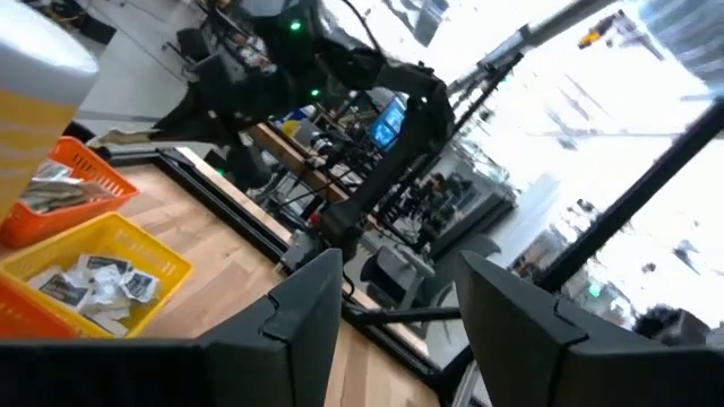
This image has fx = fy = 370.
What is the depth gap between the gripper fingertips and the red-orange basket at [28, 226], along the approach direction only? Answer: ~0.218 metres
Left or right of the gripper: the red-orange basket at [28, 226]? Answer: Left
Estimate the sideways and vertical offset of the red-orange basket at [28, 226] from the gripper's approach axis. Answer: Left by 0.328 metres / down by 0.079 metres
